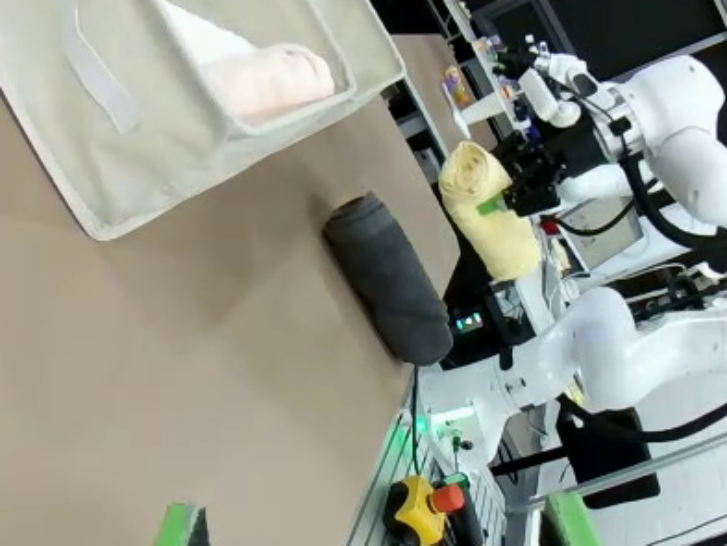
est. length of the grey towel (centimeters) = 20.9
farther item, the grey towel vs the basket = grey towel
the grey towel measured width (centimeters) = 8.0
